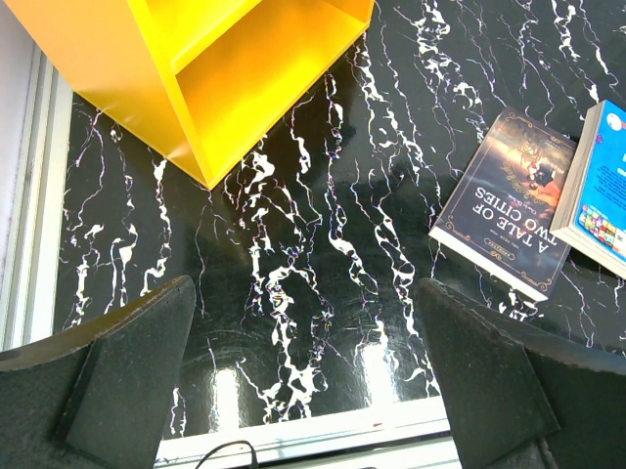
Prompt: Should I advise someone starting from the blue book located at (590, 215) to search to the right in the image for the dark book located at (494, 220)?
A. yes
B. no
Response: B. no

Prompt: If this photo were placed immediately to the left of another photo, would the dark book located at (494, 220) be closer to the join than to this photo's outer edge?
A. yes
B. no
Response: A. yes

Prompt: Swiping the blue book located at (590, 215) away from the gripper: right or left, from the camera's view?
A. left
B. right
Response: B. right

